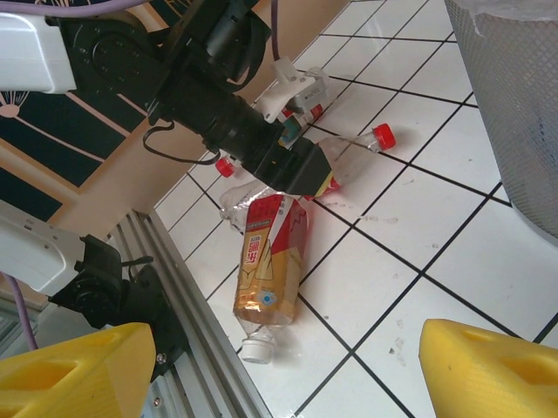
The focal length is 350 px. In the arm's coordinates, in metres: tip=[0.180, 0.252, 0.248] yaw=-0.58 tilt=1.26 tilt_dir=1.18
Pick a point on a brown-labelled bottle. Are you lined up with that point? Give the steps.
Brown-labelled bottle: at (270, 261)
Where the gripper would land if lowered vertically: below the picture
Gap right in the picture ≈ -0.117 m
Gap up in the picture ≈ 0.167 m
Picture right, in the arm's axes = (cos(yaw), sin(yaw)) = (cos(-0.58), sin(-0.58)) = (0.836, -0.548)
Picture up, in the arm's axes = (-sin(yaw), cos(yaw)) = (0.548, 0.836)
Move = gap right * picture right + gap up * picture up = -0.117 * (0.836, -0.548) + 0.167 * (0.548, 0.836) = (-0.006, 0.204) m
Target = tip + move = (0.180, 0.252) + (-0.006, 0.204) = (0.174, 0.456) m
Length of the move = sqrt((-0.006)^2 + 0.204^2) = 0.204 m
Lined up (within 0.02 m)? 0.204 >= 0.02, so no
